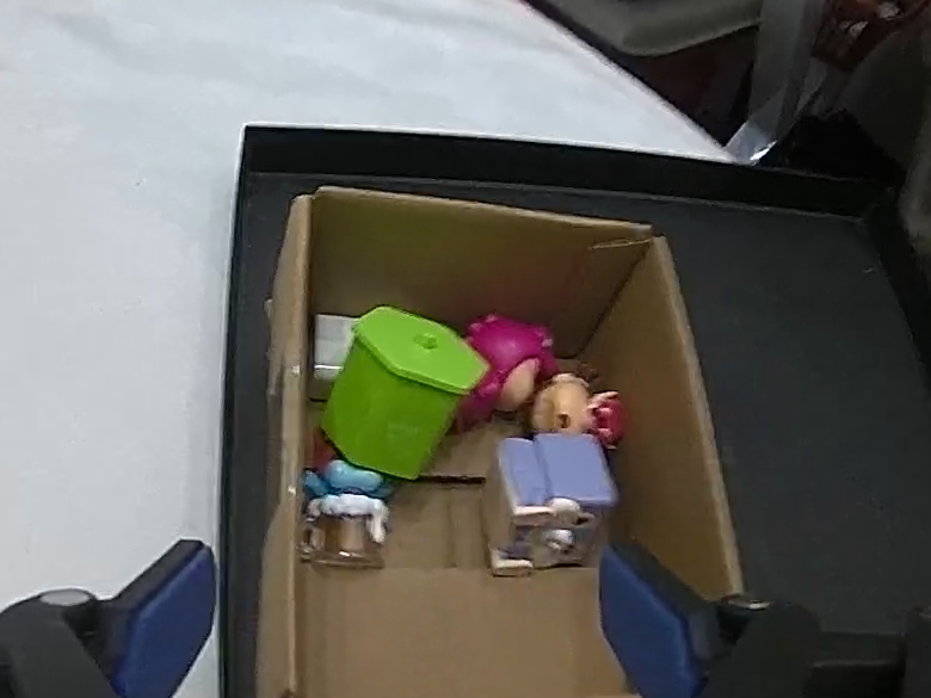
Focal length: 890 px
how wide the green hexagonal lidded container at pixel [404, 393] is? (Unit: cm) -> I'd estimate 5.0 centimetres.
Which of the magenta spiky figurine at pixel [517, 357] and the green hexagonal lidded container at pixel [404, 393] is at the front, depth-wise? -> the green hexagonal lidded container
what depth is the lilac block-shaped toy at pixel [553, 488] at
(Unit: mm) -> Its depth is about 342 millimetres.
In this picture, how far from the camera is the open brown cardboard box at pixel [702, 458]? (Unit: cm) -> Somewhere near 31.6 centimetres.
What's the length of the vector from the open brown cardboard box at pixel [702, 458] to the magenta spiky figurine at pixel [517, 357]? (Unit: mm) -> Around 103 millimetres.
